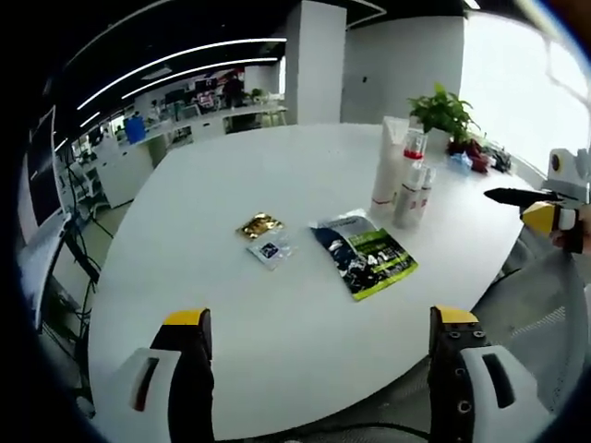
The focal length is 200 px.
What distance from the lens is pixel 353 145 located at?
744mm

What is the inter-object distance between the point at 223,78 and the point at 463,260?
16.597 feet

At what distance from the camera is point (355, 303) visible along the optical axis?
0.228 meters

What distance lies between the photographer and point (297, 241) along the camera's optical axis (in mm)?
311

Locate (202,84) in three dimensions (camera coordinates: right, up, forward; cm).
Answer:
(-260.2, 330.1, 305.2)

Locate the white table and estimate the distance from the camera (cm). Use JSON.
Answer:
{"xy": [230, 166], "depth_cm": 55.3}

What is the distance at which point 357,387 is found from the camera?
0.147m

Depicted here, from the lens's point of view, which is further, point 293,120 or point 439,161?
point 293,120

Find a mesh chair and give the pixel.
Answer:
(545,314)

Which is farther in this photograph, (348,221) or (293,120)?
(293,120)

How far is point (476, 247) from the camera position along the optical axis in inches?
11.94

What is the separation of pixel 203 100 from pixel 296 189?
4823mm

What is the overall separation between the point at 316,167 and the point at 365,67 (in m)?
3.170

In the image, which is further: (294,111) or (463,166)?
(294,111)

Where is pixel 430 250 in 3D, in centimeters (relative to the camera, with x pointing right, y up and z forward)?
(20.3, -4.2, 29.9)

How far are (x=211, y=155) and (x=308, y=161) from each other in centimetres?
40.4

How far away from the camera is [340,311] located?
220mm

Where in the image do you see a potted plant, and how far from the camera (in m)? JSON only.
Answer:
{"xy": [443, 111], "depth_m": 0.693}

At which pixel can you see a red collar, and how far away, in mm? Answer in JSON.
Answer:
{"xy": [412, 156], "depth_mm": 303}

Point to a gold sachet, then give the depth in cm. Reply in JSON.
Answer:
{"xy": [258, 225], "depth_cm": 33.6}

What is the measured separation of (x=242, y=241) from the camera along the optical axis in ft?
1.004

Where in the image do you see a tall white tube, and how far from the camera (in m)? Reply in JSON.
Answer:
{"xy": [386, 171], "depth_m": 0.306}

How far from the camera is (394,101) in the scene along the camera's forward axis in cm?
227.8
